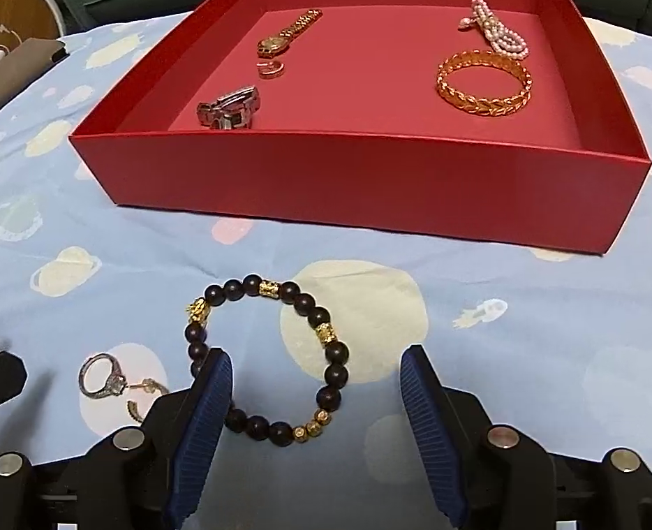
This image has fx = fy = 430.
Tell me which of the surface at 440,246 and the surface at 170,2 is more distant from the lens. the surface at 170,2
between the surface at 351,343 and the surface at 121,256 which is further from camera the surface at 121,256
Compare the depth of the surface at 524,64 and the surface at 486,341; which is closer to the camera? the surface at 486,341
